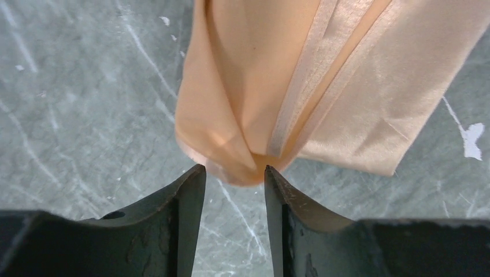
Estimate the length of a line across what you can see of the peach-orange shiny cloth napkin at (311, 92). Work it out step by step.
Real size ≈ 16.3 cm
Edges: (179, 92), (444, 92)
Size in pixels = 444 - 179 = 265 px
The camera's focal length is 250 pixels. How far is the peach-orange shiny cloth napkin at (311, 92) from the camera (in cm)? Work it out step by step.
Distance from the camera = focal length × real size / size in pixels = 250 × 16.3 / 265 = 15.4 cm
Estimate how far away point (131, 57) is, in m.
0.163
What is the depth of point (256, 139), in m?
0.162
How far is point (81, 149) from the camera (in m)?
0.201
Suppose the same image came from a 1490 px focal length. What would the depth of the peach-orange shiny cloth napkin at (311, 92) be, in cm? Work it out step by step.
Distance from the camera = focal length × real size / size in pixels = 1490 × 16.3 / 265 = 91.6 cm
